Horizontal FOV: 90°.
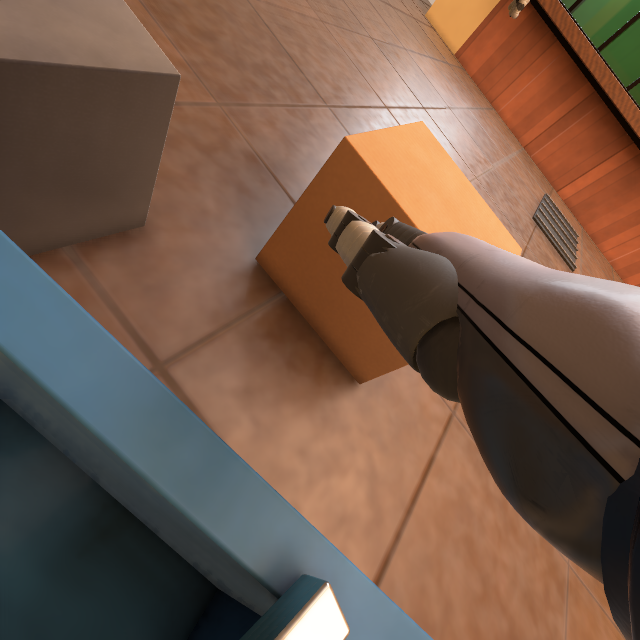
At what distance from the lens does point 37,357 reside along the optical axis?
118 mm

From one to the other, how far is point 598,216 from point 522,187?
1131 millimetres

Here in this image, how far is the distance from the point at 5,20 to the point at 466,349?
0.350m

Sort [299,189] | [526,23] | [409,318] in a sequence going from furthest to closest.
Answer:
[526,23]
[299,189]
[409,318]

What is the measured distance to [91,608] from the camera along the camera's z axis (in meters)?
0.254

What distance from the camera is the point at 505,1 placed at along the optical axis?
230.3 cm

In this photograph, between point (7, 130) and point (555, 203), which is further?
point (555, 203)

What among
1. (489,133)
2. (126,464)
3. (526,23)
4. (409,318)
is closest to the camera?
(409,318)

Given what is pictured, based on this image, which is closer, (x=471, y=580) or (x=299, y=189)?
(x=471, y=580)

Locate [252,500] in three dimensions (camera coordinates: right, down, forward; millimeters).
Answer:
(-29, 79, 139)

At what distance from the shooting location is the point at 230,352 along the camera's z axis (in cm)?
44.3

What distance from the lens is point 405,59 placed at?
1657mm

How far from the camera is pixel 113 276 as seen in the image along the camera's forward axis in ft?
1.306

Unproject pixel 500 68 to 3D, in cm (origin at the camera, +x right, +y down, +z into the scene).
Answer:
(140.1, -195.1, 247.7)

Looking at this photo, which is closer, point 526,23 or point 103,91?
point 103,91

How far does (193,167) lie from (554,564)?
1.025 m

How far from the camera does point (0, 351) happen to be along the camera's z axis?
0.115 metres

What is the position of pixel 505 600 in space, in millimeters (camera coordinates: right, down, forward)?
(310, 469, 534)

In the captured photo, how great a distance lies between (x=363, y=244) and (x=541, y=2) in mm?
3223

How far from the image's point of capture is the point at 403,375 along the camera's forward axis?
62.5 cm

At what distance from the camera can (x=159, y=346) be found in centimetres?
39.4

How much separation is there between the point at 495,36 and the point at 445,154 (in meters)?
2.877

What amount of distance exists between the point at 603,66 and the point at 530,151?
0.603 meters
